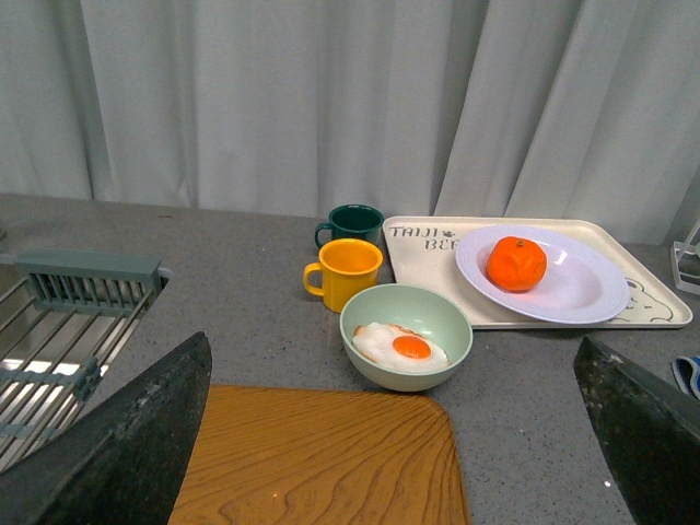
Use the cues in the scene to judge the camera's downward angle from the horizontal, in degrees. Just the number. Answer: 32
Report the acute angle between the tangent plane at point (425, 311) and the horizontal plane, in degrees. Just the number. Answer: 63
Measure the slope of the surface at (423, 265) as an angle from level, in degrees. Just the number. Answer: 2
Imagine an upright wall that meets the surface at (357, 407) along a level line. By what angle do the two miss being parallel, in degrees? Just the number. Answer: 90
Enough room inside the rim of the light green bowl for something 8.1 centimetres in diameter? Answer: Yes.
